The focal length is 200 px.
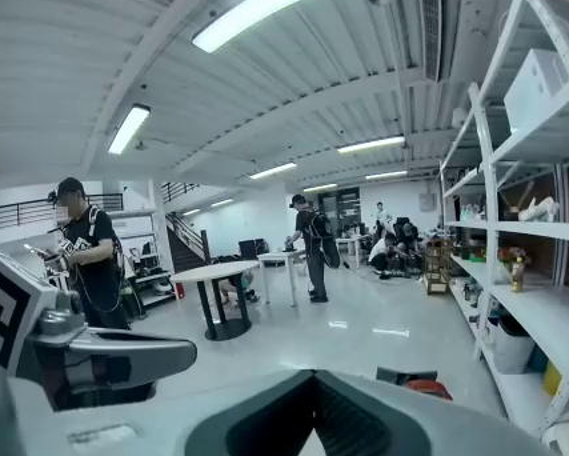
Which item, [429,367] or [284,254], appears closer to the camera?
[429,367]

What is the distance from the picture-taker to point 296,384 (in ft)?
0.256

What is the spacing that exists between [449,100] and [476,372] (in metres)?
3.551

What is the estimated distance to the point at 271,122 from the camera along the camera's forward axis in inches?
115.38

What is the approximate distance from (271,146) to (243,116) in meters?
1.179

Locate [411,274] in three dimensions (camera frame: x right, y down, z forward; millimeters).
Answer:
(2352, 790, 3219)

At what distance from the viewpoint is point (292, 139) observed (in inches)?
153.09

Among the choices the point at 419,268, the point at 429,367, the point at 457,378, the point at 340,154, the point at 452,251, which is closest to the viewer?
the point at 457,378

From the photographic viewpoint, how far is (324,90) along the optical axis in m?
2.432

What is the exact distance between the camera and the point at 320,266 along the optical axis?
2.676 m

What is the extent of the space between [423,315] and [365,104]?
302.1 centimetres

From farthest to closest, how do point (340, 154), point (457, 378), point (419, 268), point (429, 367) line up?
point (340, 154) > point (419, 268) > point (429, 367) > point (457, 378)

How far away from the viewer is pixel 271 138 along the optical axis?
12.299ft

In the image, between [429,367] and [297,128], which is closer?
[429,367]

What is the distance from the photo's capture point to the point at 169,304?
11.213 ft

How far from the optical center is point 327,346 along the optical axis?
152.2cm

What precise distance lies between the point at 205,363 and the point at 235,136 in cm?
322.4

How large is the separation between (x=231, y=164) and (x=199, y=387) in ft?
14.052

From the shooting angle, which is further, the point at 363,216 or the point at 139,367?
the point at 363,216

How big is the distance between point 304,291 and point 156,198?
3638mm

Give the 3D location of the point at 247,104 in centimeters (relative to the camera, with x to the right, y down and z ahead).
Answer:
(-53.8, -169.9, 268.5)

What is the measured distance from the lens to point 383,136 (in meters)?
3.752

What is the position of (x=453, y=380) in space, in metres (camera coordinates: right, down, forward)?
(1.061, 0.928, 0.758)
